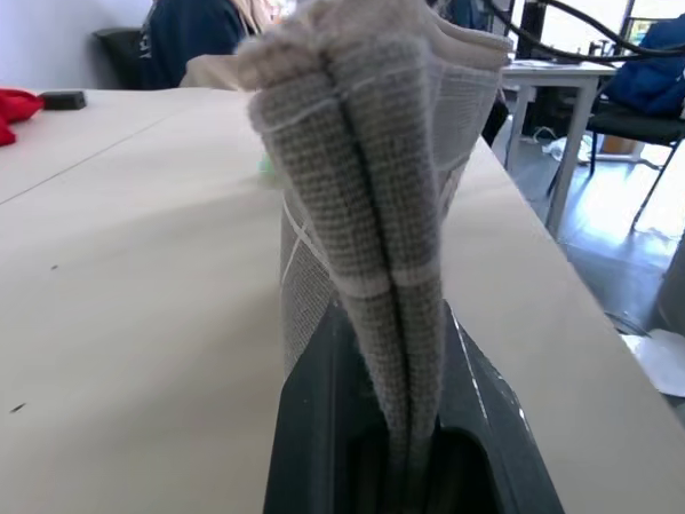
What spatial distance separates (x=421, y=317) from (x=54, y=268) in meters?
0.276

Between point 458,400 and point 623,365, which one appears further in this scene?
point 623,365

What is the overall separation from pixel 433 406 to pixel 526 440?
0.012 meters

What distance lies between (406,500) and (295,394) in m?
0.022

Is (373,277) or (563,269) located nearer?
(373,277)

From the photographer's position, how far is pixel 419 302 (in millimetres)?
59

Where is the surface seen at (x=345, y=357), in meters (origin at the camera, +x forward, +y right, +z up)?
(0.066, 0.001, -0.015)

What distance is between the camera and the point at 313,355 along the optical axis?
0.070m

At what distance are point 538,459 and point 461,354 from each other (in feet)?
0.055

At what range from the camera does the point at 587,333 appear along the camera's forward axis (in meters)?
0.214

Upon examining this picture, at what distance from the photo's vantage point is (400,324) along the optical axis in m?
0.060

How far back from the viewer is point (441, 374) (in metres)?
0.061

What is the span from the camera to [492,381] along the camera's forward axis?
63mm

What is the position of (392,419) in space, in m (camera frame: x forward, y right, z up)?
(0.061, 0.007, -0.022)

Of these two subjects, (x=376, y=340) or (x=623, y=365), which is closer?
(x=376, y=340)

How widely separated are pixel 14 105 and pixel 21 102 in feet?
0.039

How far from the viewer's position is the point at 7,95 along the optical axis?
1.985 feet

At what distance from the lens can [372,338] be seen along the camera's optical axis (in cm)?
6.0

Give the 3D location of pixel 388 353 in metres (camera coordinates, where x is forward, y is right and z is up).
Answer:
(0.060, 0.006, -0.013)

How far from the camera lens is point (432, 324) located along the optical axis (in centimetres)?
6.1
